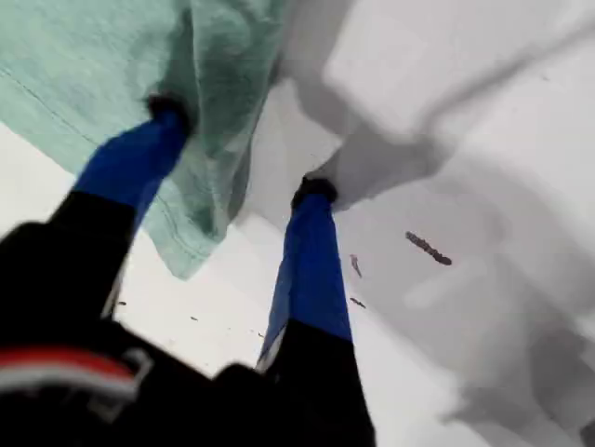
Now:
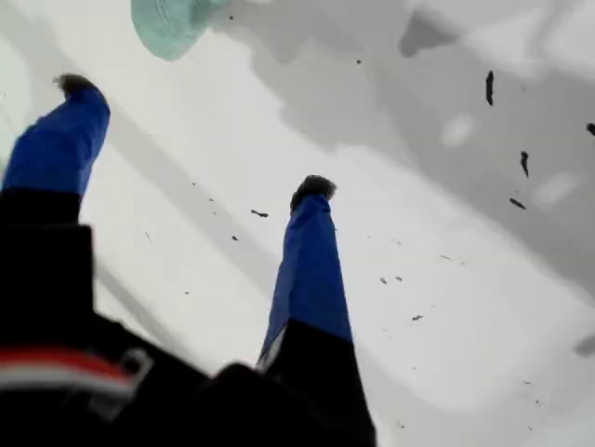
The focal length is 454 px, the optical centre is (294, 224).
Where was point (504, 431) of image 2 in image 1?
out of view
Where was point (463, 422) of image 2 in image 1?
out of view
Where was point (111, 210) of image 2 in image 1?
out of view
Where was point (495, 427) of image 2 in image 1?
out of view
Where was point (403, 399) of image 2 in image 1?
out of view
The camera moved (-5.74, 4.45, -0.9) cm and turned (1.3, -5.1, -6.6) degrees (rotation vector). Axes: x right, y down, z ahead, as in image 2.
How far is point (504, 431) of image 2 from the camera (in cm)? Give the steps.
Same point in image 1: out of view, so can't triangulate
Estimated depth ≈ 24.0 cm
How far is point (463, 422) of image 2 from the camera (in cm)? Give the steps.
Same point in image 1: out of view, so can't triangulate
Estimated depth ≈ 25.0 cm
